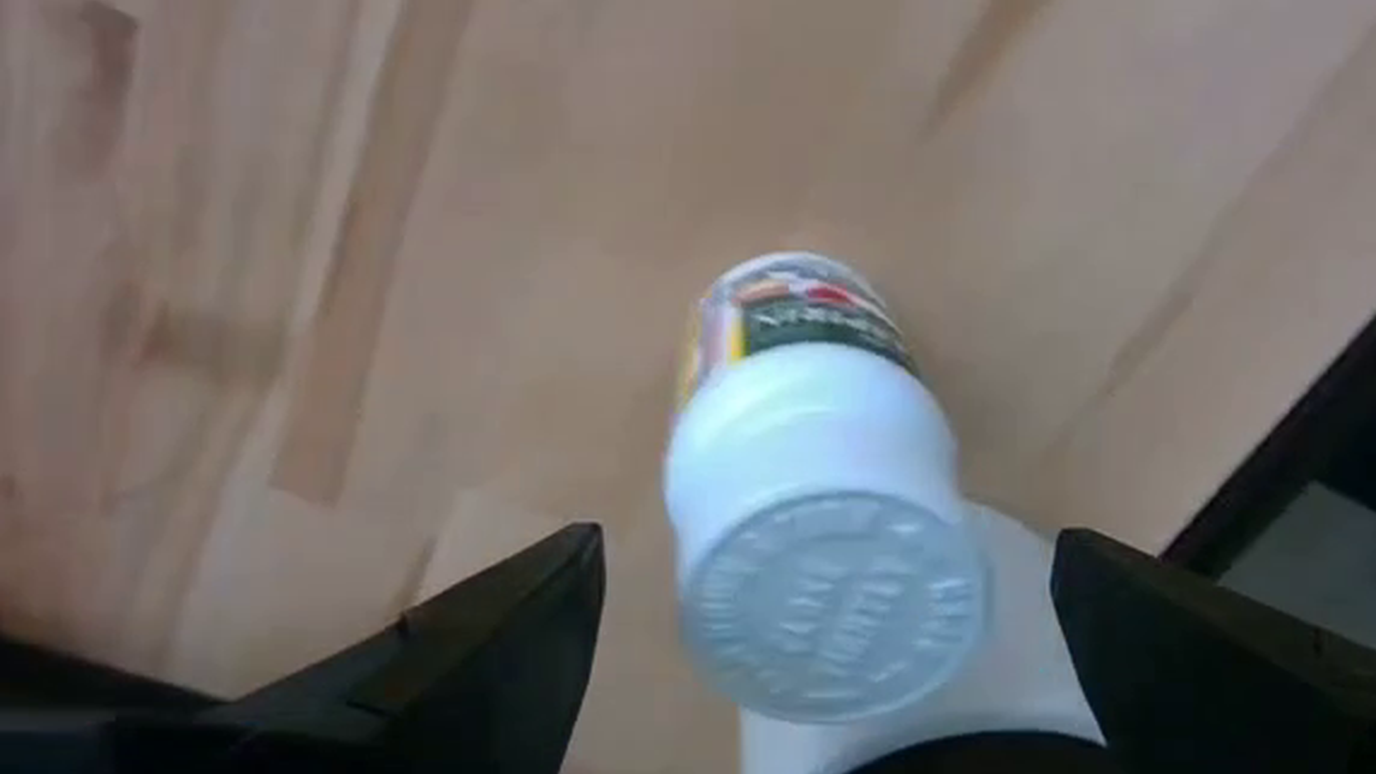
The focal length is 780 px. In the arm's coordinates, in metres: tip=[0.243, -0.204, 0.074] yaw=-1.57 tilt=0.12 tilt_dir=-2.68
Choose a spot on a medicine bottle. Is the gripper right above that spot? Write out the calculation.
Medicine bottle: pixel (819, 481)
Going straight down, the gripper lands at: (836, 517)
Gap right in the image ≈ -0.002 m
Gap up in the image ≈ 0.006 m
Image right, in the arm's axes = (cos(yaw), sin(yaw)) = (cos(-1.57), sin(-1.57)) = (0.001, -1.000)
Image up, in the arm's axes = (-sin(yaw), cos(yaw)) = (1.000, 0.001)
Move = gap right × image right + gap up × image up = -0.002 × (0.001, -1.000) + 0.006 × (1.000, 0.001) = (0.006, 0.002) m
New position = tip + move = (0.243, -0.204) + (0.006, 0.002) = (0.249, -0.202) m
Distance to move = √(0.006² + 0.002²) = 0.006 m
Lined up (within 0.02 m)? 0.006 < 0.02, so yes
